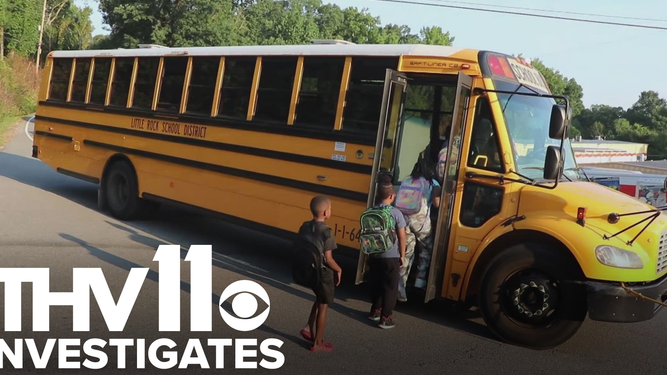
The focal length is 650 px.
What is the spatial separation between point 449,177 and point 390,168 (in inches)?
28.5

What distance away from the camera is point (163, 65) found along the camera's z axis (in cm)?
960

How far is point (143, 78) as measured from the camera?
996 centimetres

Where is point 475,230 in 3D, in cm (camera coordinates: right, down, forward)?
(129, 39, 596)

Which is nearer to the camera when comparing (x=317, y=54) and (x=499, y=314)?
(x=499, y=314)

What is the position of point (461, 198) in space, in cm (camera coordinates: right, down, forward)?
(118, 10, 602)

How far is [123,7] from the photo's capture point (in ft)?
144

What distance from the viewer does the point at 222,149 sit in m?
8.34

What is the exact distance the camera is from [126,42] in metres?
45.0

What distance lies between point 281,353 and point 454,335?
1.65 m

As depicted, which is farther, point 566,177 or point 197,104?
point 197,104

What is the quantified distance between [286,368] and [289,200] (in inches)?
114

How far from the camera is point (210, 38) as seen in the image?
142 ft

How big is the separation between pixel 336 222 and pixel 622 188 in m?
11.2

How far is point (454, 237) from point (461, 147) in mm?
837

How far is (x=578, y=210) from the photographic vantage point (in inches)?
213

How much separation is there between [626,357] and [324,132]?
3623mm

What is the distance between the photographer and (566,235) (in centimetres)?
535

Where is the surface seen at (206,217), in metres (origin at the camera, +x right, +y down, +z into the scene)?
(-2.22, 0.53, 11.39)

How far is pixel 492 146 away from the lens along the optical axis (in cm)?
593

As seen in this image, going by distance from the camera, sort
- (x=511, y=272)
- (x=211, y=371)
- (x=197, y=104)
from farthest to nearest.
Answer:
1. (x=197, y=104)
2. (x=511, y=272)
3. (x=211, y=371)

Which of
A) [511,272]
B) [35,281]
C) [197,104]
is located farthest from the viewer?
[197,104]

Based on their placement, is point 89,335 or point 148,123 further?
point 148,123
